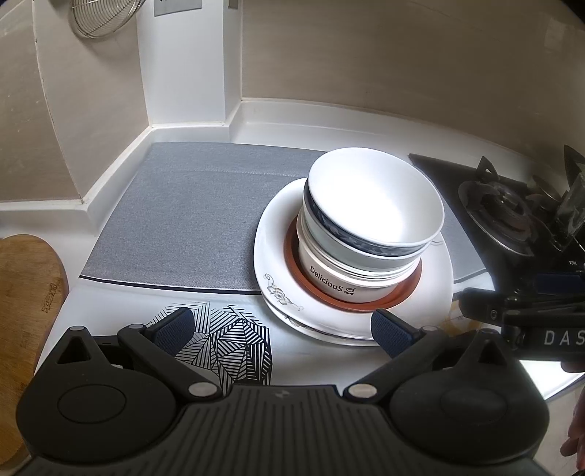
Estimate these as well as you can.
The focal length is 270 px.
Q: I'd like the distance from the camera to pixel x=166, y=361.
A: 74 millimeters
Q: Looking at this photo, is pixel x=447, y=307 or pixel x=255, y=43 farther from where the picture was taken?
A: Pixel x=255, y=43
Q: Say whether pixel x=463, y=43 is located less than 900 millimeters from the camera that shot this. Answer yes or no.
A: Yes
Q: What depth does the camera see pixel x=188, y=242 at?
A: 306 millimeters
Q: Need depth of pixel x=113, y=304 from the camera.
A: 236 millimeters
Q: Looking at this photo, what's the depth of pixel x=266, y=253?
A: 263 millimeters
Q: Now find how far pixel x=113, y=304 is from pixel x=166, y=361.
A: 217 millimeters
